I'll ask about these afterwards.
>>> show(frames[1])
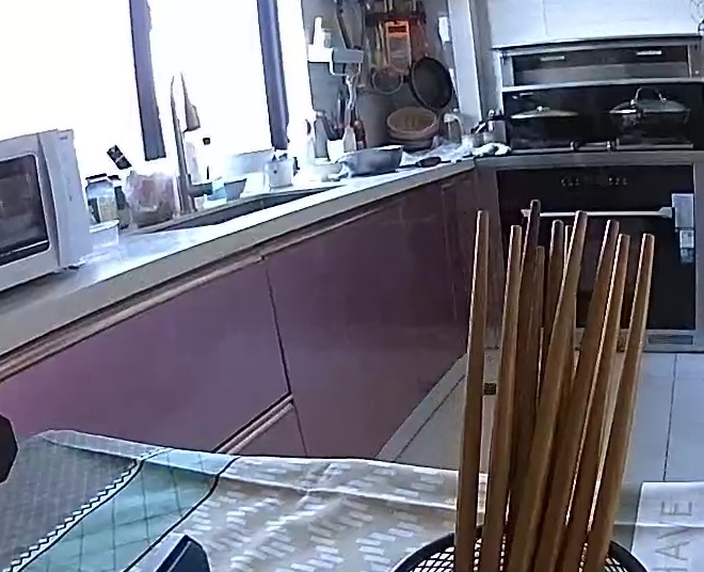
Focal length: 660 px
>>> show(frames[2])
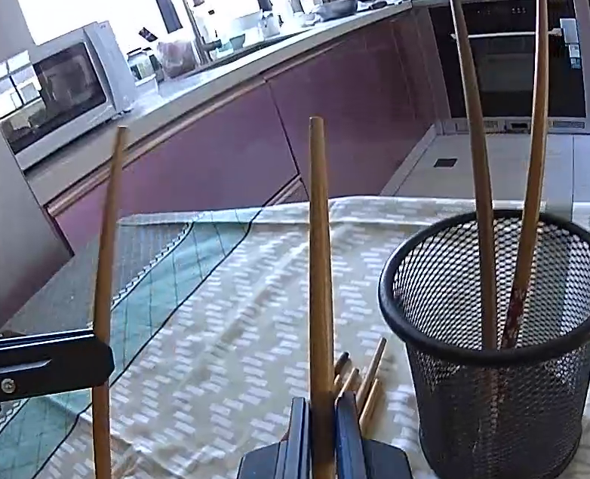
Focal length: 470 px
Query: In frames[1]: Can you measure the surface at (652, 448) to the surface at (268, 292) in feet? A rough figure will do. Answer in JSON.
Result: {"value_ft": 4}
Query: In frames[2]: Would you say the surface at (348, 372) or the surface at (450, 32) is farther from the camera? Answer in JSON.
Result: {"value": "surface at (450, 32)"}
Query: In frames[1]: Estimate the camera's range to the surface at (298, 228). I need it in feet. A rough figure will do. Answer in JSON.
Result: {"value_ft": 5}
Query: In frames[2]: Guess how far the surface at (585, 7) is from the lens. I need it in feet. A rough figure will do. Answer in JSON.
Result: {"value_ft": 6}
